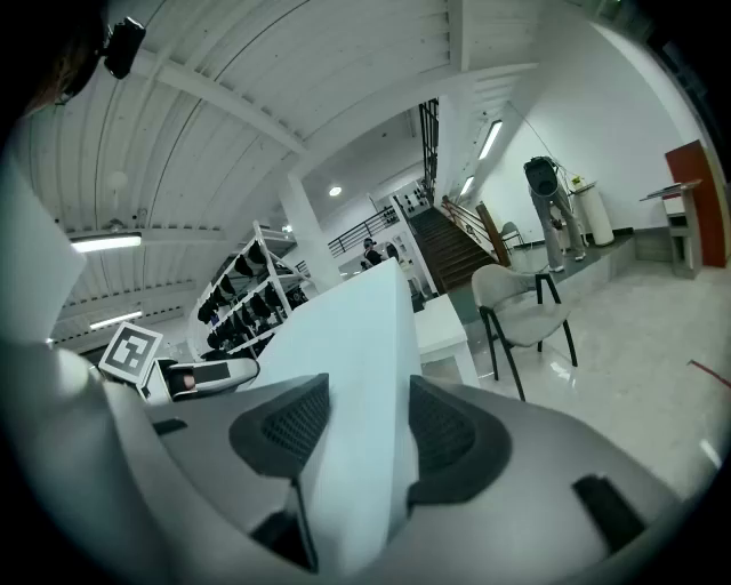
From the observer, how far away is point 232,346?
2047 millimetres

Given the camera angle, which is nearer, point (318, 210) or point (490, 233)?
point (490, 233)

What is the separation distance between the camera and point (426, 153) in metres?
4.354

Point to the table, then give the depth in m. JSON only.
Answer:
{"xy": [440, 327], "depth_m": 0.614}

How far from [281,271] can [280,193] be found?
40.14 inches

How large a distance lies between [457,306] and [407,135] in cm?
749.4

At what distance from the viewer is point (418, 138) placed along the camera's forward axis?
5.717m

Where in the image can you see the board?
(353, 331)

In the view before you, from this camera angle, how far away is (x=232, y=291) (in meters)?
1.718

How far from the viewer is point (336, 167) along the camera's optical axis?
19.479 ft

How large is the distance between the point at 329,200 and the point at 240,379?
851.5 cm

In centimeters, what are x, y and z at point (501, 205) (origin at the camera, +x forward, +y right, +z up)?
(368.1, 363.4, 237.5)

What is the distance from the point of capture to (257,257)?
1.414 metres

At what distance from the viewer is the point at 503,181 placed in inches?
120.89

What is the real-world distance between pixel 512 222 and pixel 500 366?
4.406 m

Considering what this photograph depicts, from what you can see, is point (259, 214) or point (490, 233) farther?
point (490, 233)

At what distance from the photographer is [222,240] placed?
238.8 centimetres

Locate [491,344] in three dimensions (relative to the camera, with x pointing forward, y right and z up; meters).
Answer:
(0.979, 0.824, -0.346)

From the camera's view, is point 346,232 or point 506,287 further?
point 346,232
